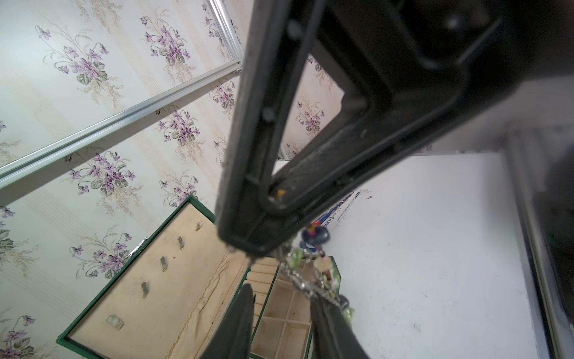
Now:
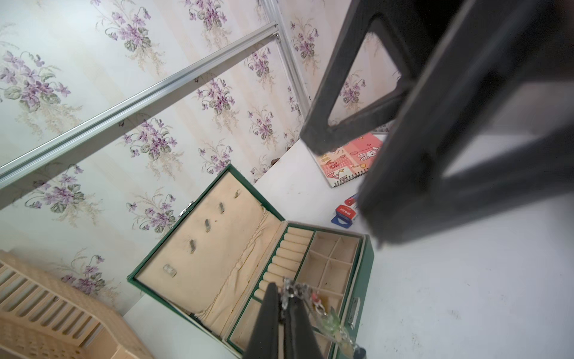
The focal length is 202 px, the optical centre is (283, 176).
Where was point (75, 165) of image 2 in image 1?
[5, 208]
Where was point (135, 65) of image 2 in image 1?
[88, 98]
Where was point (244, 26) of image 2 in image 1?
[208, 62]
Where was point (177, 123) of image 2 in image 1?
[135, 155]
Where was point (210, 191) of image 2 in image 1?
[168, 225]
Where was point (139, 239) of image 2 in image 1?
[84, 288]
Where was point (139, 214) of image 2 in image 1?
[85, 259]
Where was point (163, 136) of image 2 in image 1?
[119, 170]
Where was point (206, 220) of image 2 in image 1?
[162, 257]
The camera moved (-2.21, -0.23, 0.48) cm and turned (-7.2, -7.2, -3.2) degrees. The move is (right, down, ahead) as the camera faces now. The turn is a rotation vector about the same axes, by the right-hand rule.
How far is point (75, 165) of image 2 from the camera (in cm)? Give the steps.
In image 1: (5, 208)
Lens distortion: small
With the camera's turn undone = (5, 208) rotated by (7.2, 7.2, 3.2) degrees = (69, 167)
Disparity in x = 69 - 75 = -6 px, too small to triangulate
Depth by eye ≈ 46.6 cm
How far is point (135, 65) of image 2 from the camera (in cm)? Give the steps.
In image 1: (88, 98)
Lens distortion: small, but non-square pixels can throw off triangulation
Depth by eye ≈ 51.1 cm
